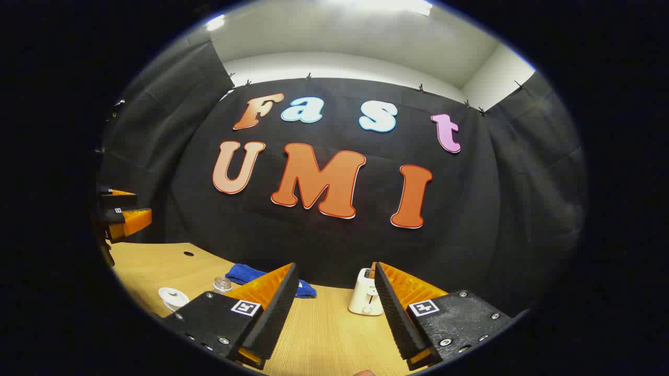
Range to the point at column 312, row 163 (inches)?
27.3 inches
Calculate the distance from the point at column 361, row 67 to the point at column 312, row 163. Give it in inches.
44.6 inches
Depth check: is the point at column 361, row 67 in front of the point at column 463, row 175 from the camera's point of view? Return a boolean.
false
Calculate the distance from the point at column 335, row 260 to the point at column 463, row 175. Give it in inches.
29.3 inches
